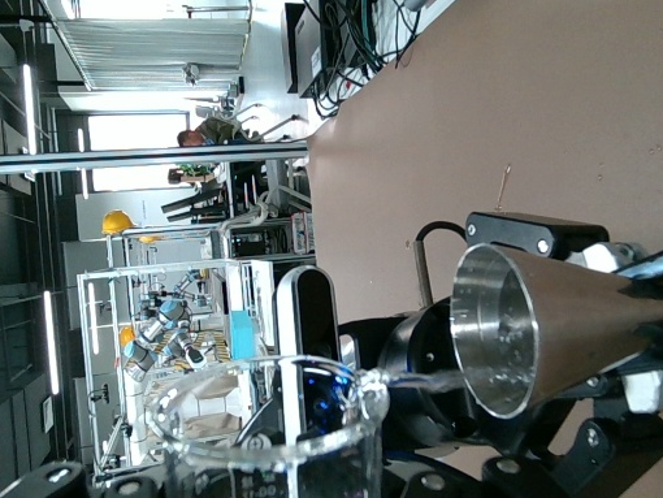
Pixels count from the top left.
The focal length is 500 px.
farther from camera (the spot at (564,235) vs the spot at (497,405))	The spot at (564,235).
the spot at (568,275)–the spot at (497,405) distance	4cm.
dist the spot at (425,16) to the spot at (627,95)	41cm.
estimated depth of the spot at (627,95)	42cm.
